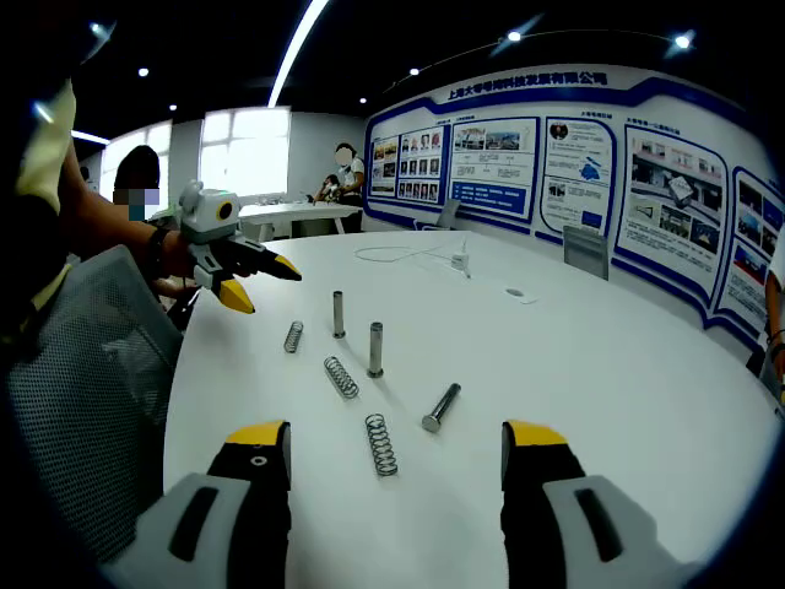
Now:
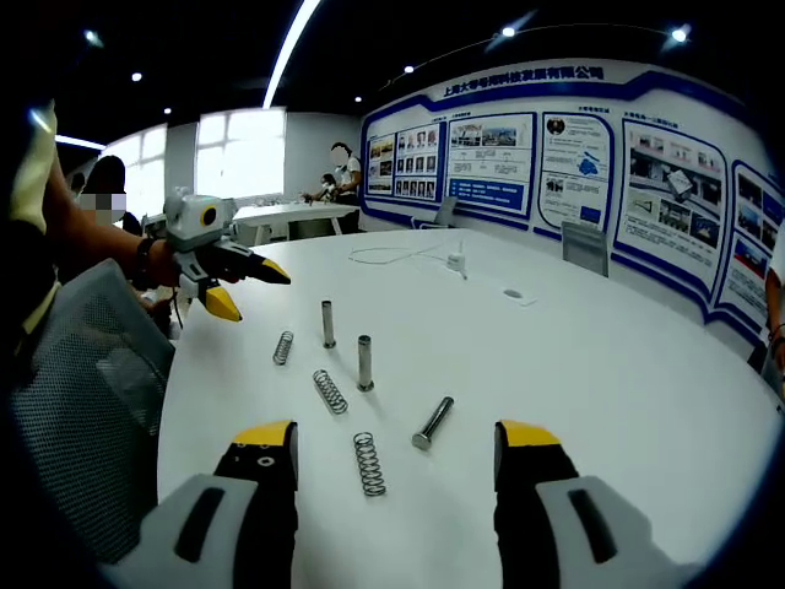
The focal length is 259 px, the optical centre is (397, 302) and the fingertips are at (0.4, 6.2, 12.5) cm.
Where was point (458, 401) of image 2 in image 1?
[463, 389]
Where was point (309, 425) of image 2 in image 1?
[318, 411]
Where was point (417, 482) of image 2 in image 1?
[426, 464]
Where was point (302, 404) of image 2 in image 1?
[312, 390]
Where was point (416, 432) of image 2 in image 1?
[426, 415]
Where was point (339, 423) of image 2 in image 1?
[350, 407]
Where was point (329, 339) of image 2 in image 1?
[339, 329]
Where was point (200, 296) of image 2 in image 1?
[214, 287]
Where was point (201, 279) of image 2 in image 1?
[216, 271]
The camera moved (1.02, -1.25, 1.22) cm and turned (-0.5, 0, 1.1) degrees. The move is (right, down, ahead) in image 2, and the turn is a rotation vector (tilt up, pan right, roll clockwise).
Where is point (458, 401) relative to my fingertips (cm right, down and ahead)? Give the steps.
Same point in image 1: (463, 389)
Lens distortion: too large to triangulate
Estimated depth ≈ 23.6 cm
Right of the camera ≈ 6.0 cm
Down from the camera ≈ 9.7 cm
Offset = (right, down, depth) − fingertips = (6.0, 9.7, 23.6) − (0.4, 6.2, 12.5) = (5.6, 3.5, 11.1) cm
Would closing now pinch that exact spot? no
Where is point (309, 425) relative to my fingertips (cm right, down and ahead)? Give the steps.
Same point in image 1: (318, 411)
Lens distortion: too large to triangulate
Estimated depth ≈ 19.9 cm
Right of the camera ≈ -7.6 cm
Down from the camera ≈ 10.7 cm
Offset = (right, down, depth) − fingertips = (-7.6, 10.7, 19.9) − (0.4, 6.2, 12.5) = (-8.0, 4.5, 7.4) cm
Would closing now pinch that exact spot? no
